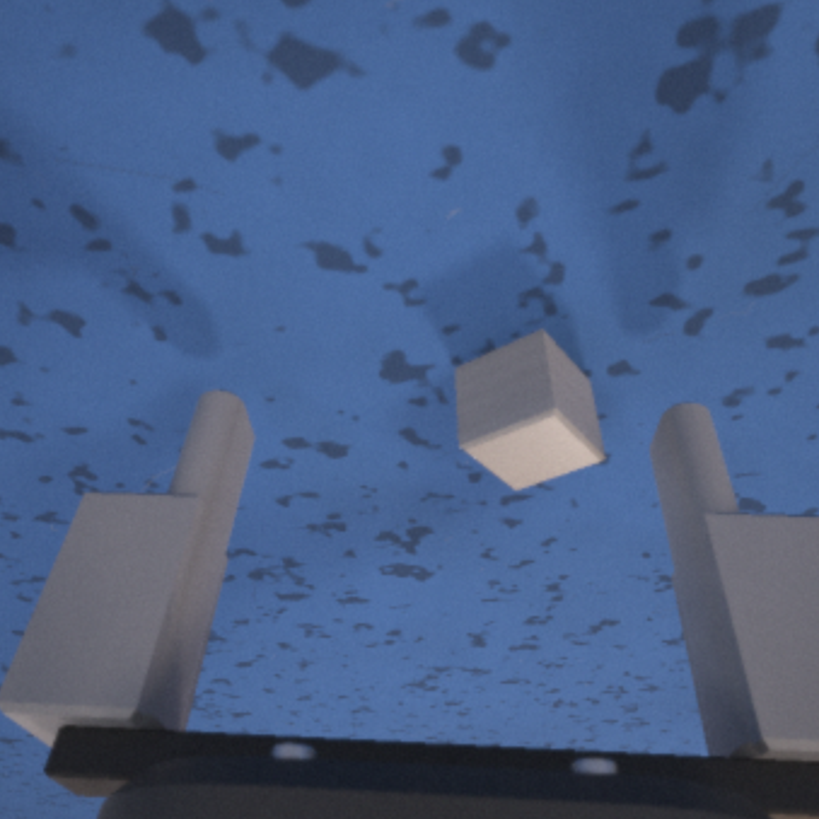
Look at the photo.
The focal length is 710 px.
[INFO] the cube depth from viewpoint: 5.0 inches.
[INFO] distance, fingertips to the spot at (735,250): 2.3 inches.
[INFO] Euclidean distance to the spot at (752,346) from fingertips: 2.4 inches.
